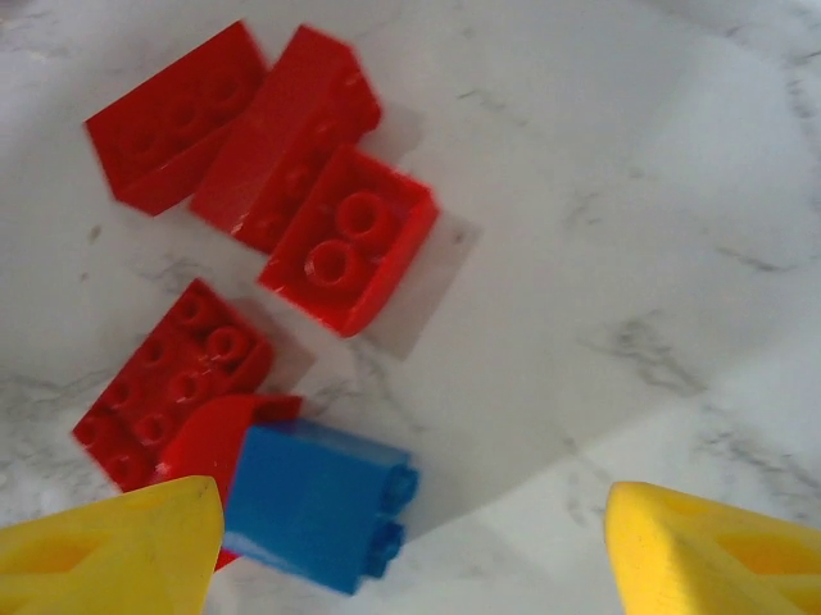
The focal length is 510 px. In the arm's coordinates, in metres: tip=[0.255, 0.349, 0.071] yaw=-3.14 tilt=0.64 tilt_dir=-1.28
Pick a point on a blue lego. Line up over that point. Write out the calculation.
Blue lego: pixel (317, 499)
Spot straight below the gripper: (454, 469)
Offset right in the image ≈ -0.029 m
Offset up in the image ≈ -0.004 m
Image right, in the arm's axes = (cos(yaw), sin(yaw)) = (cos(-3.14), sin(-3.14)) = (-1.000, -0.002)
Image up, in the arm's axes = (-sin(yaw), cos(yaw)) = (0.002, -1.000)
Move = offset right * image right + offset up * image up = -0.029 * (-1.000, -0.002) + (-0.004) * (0.002, -1.000) = (0.029, 0.004) m
Target = tip + move = (0.255, 0.349) + (0.029, 0.004) = (0.284, 0.353) m
Length of the move = sqrt(0.029^2 + 0.004^2) = 0.029 m
Already lined up (within 0.02 m)? 0.029 >= 0.02, so no
